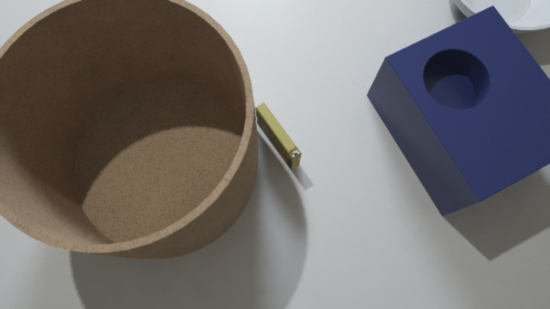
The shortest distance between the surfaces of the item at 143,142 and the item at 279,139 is 0.005 metres.
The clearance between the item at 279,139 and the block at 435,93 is 0.084 metres.
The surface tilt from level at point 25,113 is 89°.
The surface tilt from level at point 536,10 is 40°.
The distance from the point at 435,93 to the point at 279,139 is 0.127 metres.
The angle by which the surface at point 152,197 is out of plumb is 90°.
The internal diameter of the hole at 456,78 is 0.049 metres.
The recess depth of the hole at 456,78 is 0.025 metres.
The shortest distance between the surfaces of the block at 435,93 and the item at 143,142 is 0.105 metres.
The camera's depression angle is 74°.
